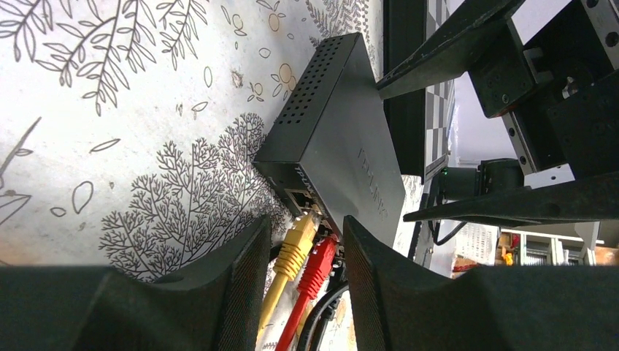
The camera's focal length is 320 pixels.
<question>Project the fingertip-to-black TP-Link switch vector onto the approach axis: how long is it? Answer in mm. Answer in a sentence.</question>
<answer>I'd say 22 mm.</answer>
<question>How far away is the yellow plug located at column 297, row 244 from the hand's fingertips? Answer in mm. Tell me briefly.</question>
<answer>13 mm, roughly.</answer>
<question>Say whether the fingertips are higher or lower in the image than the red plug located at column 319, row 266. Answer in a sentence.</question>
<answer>The fingertips are higher in the image.</answer>
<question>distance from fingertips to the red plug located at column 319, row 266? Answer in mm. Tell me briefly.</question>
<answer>Close to 37 mm.</answer>
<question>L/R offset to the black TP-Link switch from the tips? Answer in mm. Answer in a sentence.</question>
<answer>My estimate is 9 mm right.</answer>
